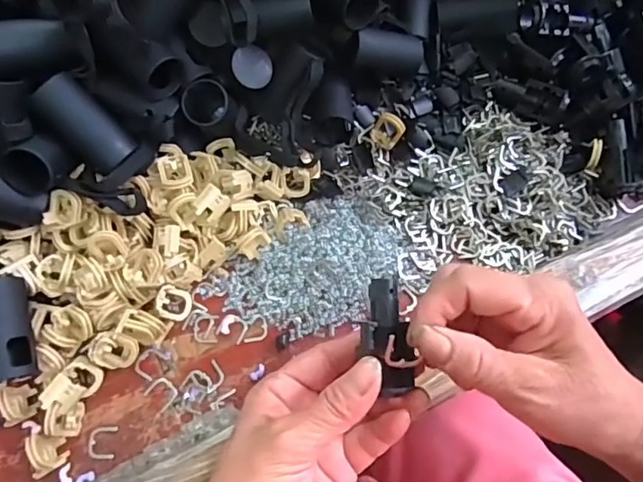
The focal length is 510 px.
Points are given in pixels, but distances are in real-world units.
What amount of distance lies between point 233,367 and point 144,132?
165 mm

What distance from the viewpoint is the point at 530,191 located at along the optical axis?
37.8 centimetres

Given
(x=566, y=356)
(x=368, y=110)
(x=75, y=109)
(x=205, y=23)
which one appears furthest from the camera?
(x=368, y=110)

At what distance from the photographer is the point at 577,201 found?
1.238 feet

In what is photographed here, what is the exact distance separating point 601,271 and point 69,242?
0.363m

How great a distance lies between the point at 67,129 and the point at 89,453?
0.202 meters

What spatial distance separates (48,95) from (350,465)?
0.888ft

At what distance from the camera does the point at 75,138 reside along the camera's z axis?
0.322m

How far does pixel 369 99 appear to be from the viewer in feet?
1.314

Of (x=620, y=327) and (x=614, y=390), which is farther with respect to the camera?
(x=620, y=327)

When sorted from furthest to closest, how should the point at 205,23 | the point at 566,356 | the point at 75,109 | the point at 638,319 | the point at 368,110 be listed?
1. the point at 638,319
2. the point at 368,110
3. the point at 205,23
4. the point at 75,109
5. the point at 566,356

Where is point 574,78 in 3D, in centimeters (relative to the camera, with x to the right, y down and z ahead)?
(18.8, -12.0, 37.8)

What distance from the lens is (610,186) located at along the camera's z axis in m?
0.370

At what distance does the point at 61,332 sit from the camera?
33.6cm

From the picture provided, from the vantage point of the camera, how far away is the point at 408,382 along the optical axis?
0.235 m

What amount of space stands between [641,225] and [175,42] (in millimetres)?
349

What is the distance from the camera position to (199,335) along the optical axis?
0.353 metres

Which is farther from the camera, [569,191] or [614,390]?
[569,191]

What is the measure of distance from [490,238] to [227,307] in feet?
0.643

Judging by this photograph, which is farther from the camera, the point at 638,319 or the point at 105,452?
the point at 638,319

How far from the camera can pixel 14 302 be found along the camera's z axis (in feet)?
1.046

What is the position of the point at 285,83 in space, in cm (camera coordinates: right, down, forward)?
(-2.5, -11.3, 36.9)

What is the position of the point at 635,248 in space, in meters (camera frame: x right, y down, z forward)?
(0.220, 0.006, 0.358)
